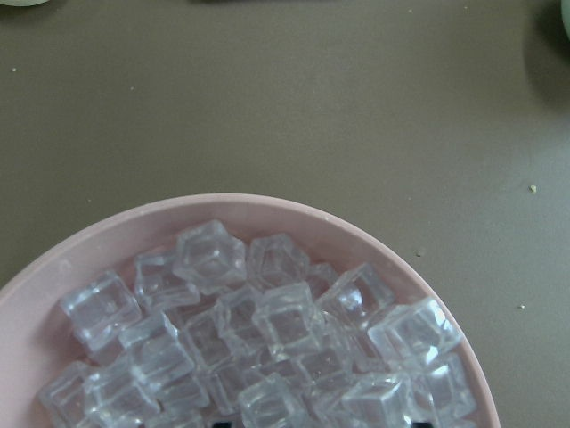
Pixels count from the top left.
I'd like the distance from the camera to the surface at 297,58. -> The depth is 11.3 inches.
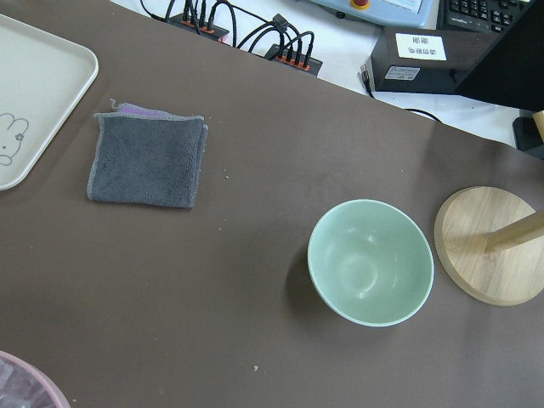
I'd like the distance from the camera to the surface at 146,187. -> The depth is 18.2 inches.
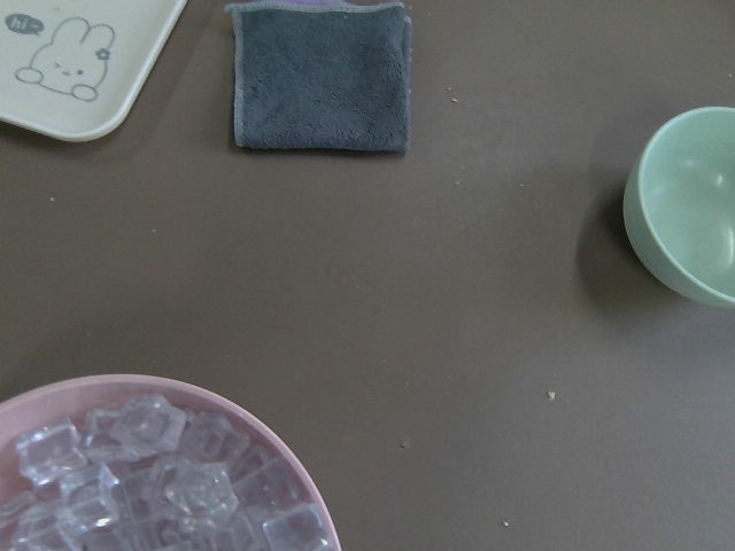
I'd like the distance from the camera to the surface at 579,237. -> The depth is 14.7 inches.
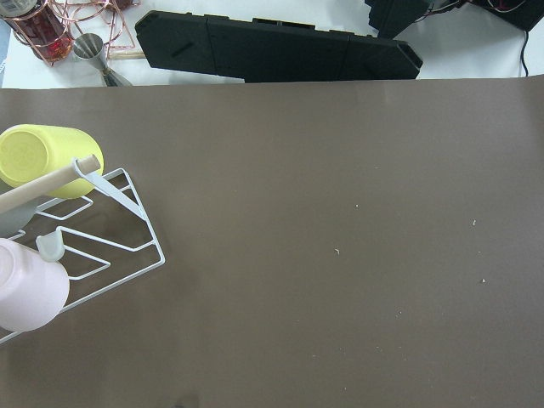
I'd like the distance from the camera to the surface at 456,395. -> The depth is 17.4 inches.
